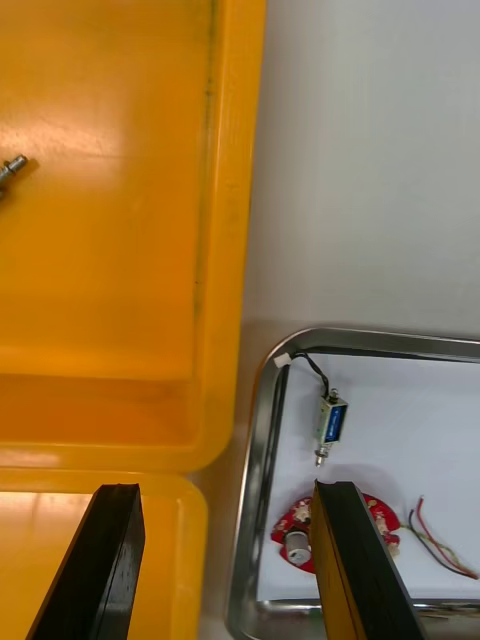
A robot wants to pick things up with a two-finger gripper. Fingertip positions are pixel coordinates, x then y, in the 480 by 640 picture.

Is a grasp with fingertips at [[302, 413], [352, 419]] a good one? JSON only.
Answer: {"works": true}

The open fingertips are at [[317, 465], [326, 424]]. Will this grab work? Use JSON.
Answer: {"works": false, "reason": "finger_hits_object"}

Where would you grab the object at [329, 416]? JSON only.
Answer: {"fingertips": [[300, 424], [352, 426]]}

